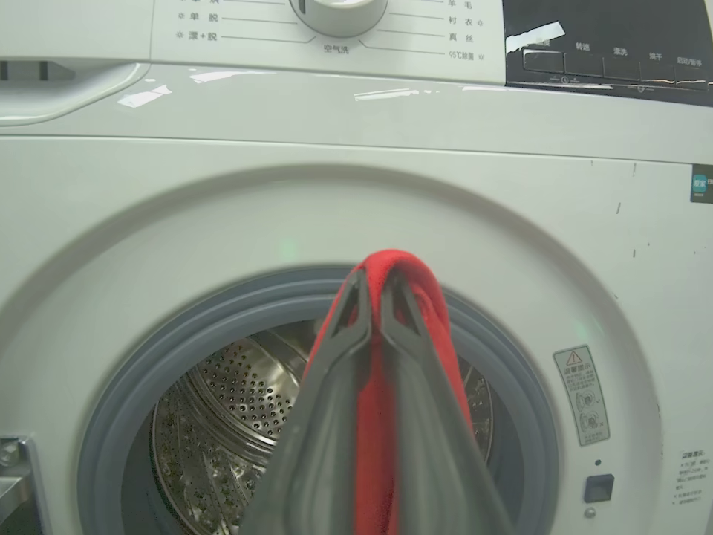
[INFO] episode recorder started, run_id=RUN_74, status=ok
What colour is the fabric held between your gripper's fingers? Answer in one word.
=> Red
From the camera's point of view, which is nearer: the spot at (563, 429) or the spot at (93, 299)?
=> the spot at (93, 299)
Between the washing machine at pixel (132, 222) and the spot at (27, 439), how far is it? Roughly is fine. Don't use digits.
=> six inches
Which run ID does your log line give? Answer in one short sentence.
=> The run ID is RUN_74.
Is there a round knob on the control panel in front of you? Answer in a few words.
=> Yes, there is.
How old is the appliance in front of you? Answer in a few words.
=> I can't tell its age.
